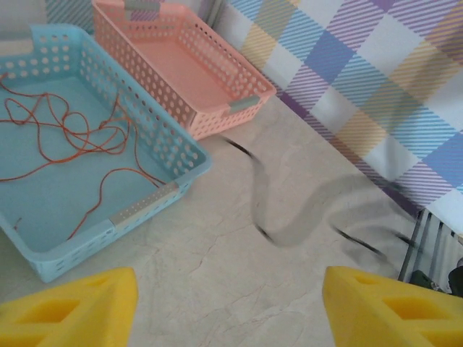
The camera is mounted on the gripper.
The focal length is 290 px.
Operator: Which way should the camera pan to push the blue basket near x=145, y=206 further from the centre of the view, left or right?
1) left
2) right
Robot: 2
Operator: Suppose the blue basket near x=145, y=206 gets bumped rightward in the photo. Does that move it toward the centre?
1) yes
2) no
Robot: 1
